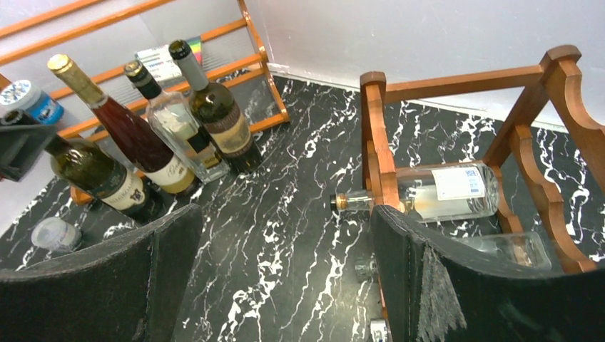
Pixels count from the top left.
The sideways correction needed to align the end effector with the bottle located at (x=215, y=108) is 12.6 centimeters to the left.
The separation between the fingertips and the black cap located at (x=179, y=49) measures 35.4 centimeters.
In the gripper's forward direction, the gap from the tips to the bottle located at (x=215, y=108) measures 31.0 centimeters.
